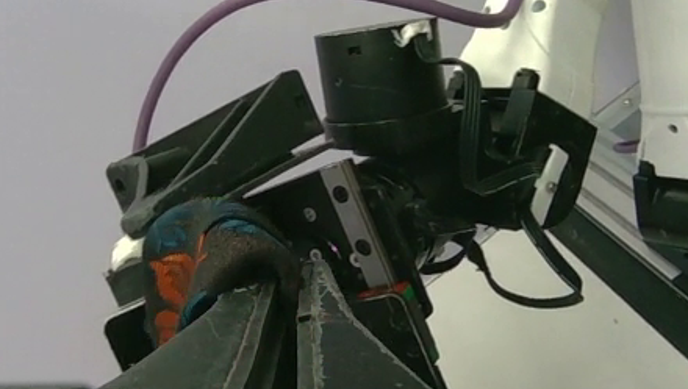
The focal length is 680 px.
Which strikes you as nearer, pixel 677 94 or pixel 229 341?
pixel 229 341

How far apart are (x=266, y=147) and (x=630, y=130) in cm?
67.2

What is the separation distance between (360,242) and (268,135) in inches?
2.22

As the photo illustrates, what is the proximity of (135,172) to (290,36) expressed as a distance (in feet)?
1.58

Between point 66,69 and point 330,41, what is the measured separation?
45.2 cm

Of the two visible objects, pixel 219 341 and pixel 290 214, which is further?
pixel 290 214

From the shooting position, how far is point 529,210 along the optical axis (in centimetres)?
33.0

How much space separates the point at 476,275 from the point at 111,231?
40.7cm

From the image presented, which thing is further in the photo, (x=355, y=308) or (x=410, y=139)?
(x=410, y=139)

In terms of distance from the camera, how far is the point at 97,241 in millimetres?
735

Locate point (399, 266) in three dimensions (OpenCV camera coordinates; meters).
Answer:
(0.019, 0.025, 0.238)

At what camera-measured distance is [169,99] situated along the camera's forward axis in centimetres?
69.2

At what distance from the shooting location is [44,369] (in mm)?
783

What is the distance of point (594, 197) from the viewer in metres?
0.74

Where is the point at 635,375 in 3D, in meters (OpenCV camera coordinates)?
(0.244, 0.152, 0.574)

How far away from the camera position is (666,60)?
17.97 inches

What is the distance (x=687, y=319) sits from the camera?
0.58 meters

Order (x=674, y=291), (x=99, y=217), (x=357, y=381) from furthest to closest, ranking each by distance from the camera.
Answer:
(x=99, y=217), (x=674, y=291), (x=357, y=381)

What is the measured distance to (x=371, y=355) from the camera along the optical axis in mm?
90

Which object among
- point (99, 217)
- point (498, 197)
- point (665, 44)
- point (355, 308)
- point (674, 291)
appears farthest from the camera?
point (99, 217)

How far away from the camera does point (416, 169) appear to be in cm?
31.3

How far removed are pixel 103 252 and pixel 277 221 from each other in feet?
1.81

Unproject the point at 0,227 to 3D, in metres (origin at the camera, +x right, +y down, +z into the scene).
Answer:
(-0.365, 0.035, 0.700)
